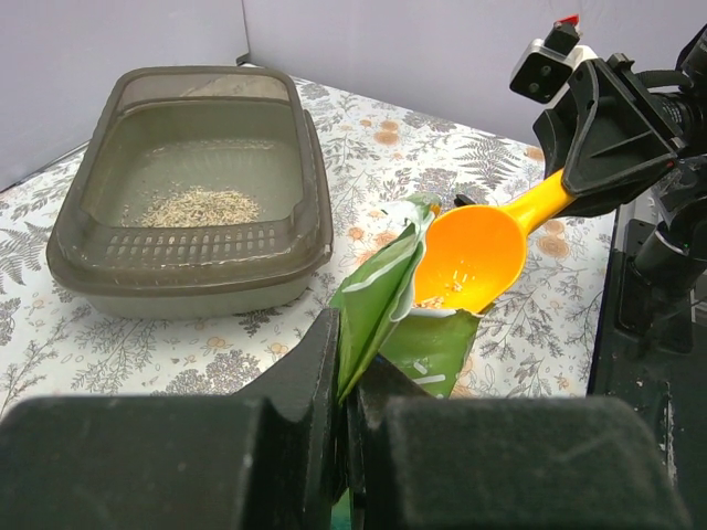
Operator: ok so the spot at (517, 49) and the spot at (151, 220), which one is further away from the camera in this shot
Robot: spot at (517, 49)
Operator: For this image, determine the depth of the spot at (465, 182). In cm, please.
Robot: 61.1
Operator: Kindly provide the distance between the spot at (21, 358) and the spot at (151, 220). In cm, please.
Robot: 19.9
Operator: What's the straight distance from the spot at (345, 92) over to the spot at (260, 89)? In cm, please.
Robot: 25.7
Operator: Tell me the distance between the camera and the spot at (260, 89). In cm, please.
Robot: 57.7
Operator: Measure how far the spot at (204, 431) and the spot at (517, 49) are from each other. In cm, please.
Robot: 76.9
Operator: From this vantage point, how far off is the spot at (204, 431)? In cm, please.
Robot: 3.5
Operator: What's the distance to the spot at (345, 92) from the camera position? In cm, please.
Robot: 79.1
